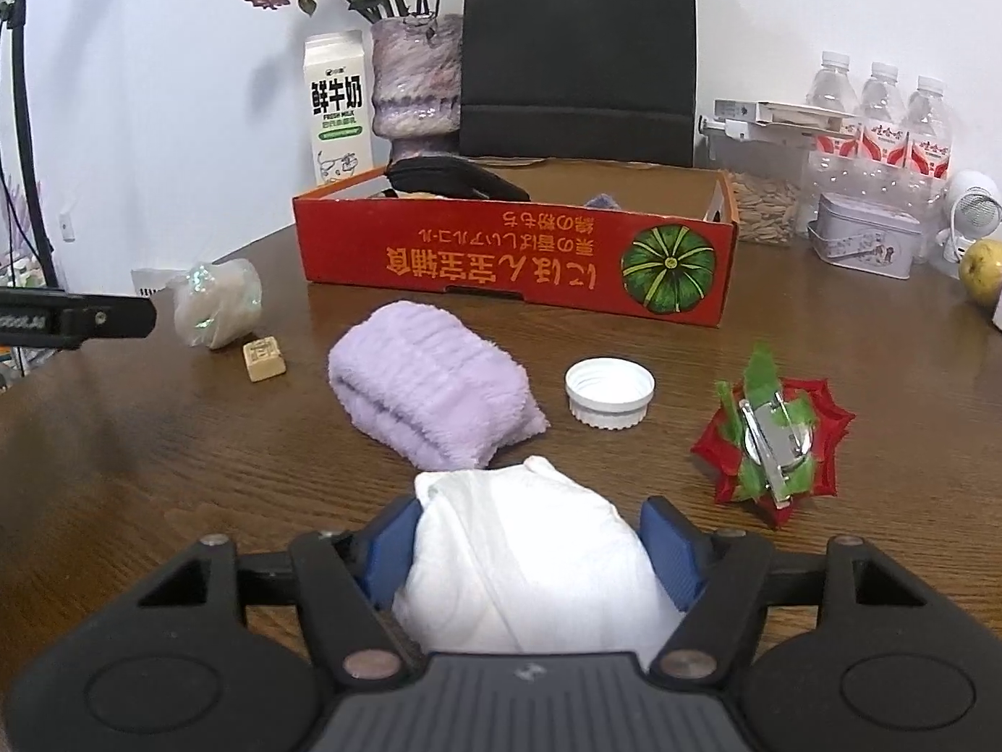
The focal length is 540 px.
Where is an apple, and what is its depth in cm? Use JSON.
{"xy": [983, 263], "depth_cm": 37.3}
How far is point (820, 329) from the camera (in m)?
0.336
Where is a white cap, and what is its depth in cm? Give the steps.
Position in the image: (609, 391)
Endpoints: (566, 388), (651, 398)
Span in the image = sqrt((651 - 566)^2 + (398 - 388)^2) = 86 px
Actual span ≈ 3.8 cm
Depth = focal length * actual span / span in the image = 540 * 3.8 / 86 = 23.9 cm
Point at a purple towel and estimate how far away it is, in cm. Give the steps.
Position in the image: (416, 378)
Endpoints: (395, 450), (477, 335)
Span in the image = sqrt((477 - 395)^2 + (450 - 335)^2) = 141 px
Actual span ≈ 5.9 cm
Depth = focal length * actual span / span in the image = 540 * 5.9 / 141 = 22.6 cm
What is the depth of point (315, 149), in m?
0.540
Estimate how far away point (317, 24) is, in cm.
62.5
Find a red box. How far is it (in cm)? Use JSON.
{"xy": [657, 257], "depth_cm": 31.6}
